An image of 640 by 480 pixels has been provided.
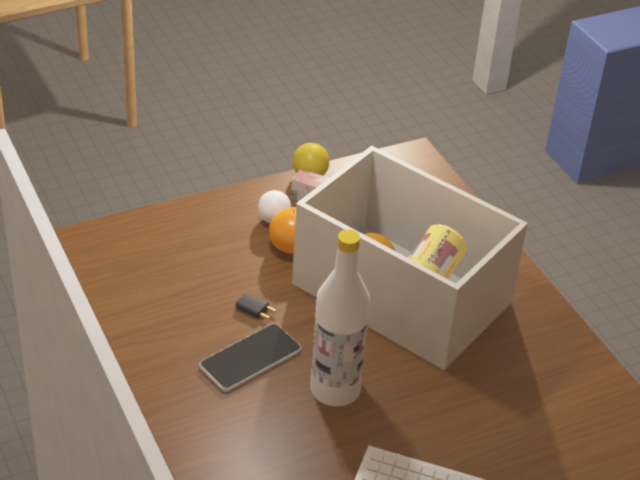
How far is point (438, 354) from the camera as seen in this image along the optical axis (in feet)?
6.625

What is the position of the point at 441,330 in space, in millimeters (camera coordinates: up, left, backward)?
(-137, -183, -1987)

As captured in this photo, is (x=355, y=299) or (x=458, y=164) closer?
(x=355, y=299)

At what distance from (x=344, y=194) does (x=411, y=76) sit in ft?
6.450

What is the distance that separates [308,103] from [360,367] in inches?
81.53

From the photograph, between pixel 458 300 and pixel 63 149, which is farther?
pixel 63 149

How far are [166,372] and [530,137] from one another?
2.096 m

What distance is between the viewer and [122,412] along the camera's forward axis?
1.656m

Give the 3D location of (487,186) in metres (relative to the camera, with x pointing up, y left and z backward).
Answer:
(0.149, -0.465, -3.658)

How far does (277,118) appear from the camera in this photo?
3.849 metres

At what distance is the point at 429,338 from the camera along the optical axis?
2.014m

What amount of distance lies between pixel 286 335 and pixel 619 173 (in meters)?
1.937

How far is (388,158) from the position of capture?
215.1 cm

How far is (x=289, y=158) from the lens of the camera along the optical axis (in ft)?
12.160

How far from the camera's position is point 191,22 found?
4.223 meters

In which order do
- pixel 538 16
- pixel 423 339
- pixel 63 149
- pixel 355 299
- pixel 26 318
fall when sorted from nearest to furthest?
pixel 355 299
pixel 423 339
pixel 26 318
pixel 63 149
pixel 538 16

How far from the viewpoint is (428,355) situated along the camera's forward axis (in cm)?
203.5
